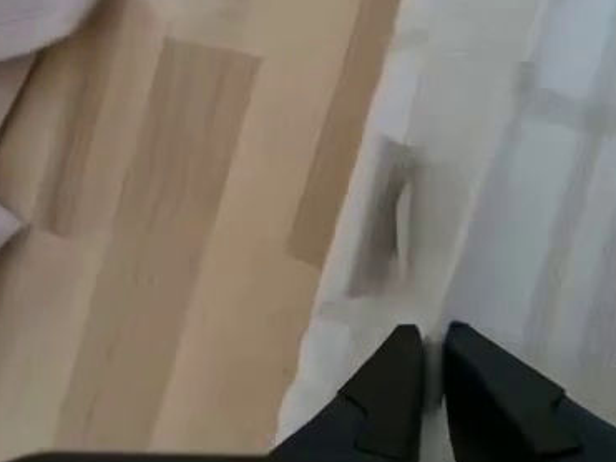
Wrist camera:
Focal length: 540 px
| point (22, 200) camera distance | 22.9 cm |
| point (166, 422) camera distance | 18.4 cm |
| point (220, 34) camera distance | 18.8 cm |
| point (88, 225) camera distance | 20.9 cm |
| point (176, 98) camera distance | 19.4 cm |
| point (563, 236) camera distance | 12.4 cm |
